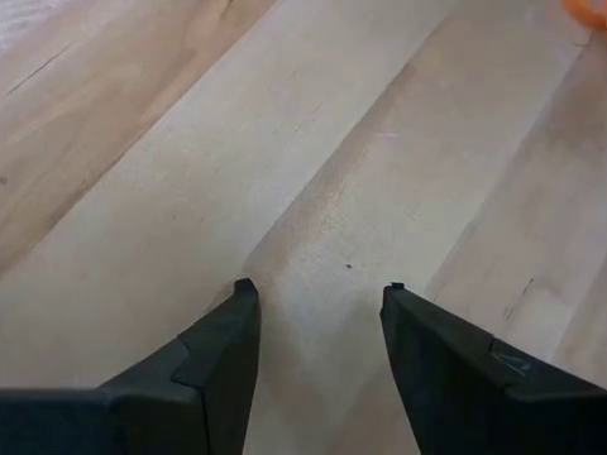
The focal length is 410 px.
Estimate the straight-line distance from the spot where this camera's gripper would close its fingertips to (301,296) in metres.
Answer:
0.007

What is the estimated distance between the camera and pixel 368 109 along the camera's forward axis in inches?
5.02

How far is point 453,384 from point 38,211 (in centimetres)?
10.3

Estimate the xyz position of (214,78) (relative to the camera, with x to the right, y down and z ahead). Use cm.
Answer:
(-2.6, -4.3, 11.8)

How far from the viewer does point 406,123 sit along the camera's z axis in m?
0.13

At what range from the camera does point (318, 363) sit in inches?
4.36

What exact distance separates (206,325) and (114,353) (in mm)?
37

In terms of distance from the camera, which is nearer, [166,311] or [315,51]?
[166,311]

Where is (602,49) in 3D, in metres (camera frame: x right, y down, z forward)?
(0.109, -0.065, 0.153)

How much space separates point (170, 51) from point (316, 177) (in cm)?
5.6

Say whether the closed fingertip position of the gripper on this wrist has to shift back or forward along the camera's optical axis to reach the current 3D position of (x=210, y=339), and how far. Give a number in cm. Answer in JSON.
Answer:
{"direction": "back", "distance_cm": 3.7}

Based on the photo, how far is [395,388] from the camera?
0.375ft

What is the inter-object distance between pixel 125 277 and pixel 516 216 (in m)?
0.12

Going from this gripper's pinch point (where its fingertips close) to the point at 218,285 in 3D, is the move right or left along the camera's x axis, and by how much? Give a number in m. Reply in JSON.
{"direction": "left", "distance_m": 0.028}

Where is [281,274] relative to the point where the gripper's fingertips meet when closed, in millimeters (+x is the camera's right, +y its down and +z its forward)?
(-11, -7, 3)

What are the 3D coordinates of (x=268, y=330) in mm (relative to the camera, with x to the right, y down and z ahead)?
(-9, 28, 109)

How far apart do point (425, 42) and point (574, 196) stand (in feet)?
0.23

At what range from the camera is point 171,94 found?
0.11 meters

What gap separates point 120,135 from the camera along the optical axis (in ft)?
0.36

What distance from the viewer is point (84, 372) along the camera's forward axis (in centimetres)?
9.8

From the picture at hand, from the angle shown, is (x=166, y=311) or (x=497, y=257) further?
(x=497, y=257)

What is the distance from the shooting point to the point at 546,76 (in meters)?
0.14

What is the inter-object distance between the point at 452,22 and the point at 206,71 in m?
0.09

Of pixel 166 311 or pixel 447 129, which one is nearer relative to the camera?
pixel 166 311

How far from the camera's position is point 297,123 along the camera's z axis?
121 mm
